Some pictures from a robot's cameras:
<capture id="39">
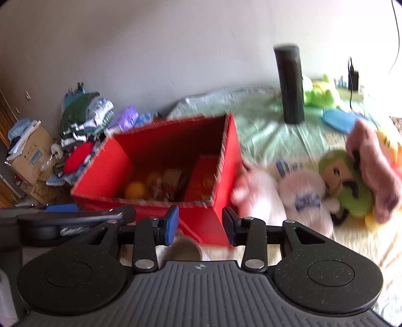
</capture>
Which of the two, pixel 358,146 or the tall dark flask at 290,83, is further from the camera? The tall dark flask at 290,83
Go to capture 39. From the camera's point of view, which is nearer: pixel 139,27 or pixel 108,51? Pixel 139,27
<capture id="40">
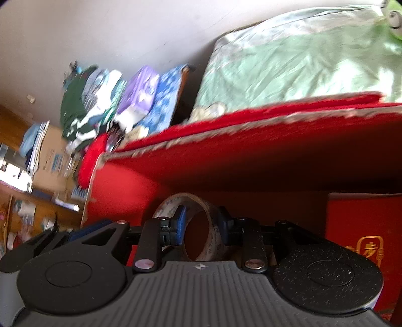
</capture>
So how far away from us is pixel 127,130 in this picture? Approx. 463 mm
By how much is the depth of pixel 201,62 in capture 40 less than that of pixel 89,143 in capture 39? 179 mm
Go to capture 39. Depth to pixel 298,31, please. Approx. 450 mm
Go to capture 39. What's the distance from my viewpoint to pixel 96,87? Approx. 847 mm
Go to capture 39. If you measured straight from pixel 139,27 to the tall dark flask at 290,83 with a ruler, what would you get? Approx. 620 mm
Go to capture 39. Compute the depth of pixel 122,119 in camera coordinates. Approx. 689 mm
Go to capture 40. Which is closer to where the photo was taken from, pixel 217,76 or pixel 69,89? Pixel 217,76
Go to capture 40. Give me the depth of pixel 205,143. Approx. 112 mm
